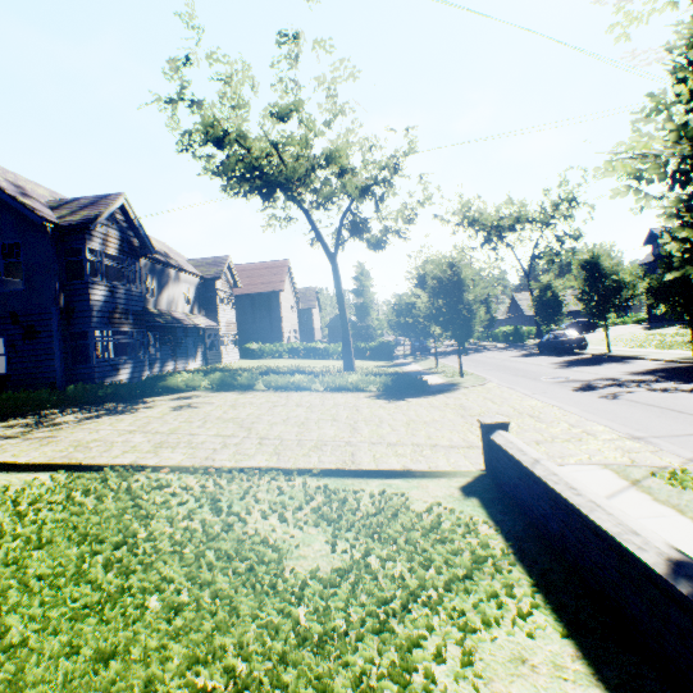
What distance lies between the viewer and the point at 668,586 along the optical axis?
2981mm

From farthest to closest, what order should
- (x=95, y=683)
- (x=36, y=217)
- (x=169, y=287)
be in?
(x=169, y=287), (x=36, y=217), (x=95, y=683)

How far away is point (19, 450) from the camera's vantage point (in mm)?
8594

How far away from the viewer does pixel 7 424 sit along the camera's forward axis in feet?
41.7

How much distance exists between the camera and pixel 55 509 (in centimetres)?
606

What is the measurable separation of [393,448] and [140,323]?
54.5ft

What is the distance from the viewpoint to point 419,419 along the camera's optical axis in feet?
39.0

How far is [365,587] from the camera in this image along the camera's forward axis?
4338mm

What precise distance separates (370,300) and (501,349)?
27706 millimetres

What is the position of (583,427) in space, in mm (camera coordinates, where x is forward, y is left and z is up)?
(9778, -5570, -1871)

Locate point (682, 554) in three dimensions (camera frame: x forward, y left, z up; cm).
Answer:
(317, -251, -154)

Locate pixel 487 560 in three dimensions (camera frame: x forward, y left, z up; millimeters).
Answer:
(4788, -1590, -2399)

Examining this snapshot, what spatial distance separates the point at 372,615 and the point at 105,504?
15.0 ft

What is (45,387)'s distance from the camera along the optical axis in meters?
15.9

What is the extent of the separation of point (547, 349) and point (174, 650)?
31.7 m

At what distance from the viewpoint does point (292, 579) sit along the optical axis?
4559 millimetres

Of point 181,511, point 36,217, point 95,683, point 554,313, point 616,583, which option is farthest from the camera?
point 554,313

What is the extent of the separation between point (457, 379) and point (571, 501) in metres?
16.1

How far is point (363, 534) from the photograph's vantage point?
536cm

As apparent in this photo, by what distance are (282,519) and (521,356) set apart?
28428mm

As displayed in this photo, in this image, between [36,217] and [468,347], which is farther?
[468,347]

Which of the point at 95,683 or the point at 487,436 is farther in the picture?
the point at 487,436

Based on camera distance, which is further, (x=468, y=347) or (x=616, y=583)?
(x=468, y=347)
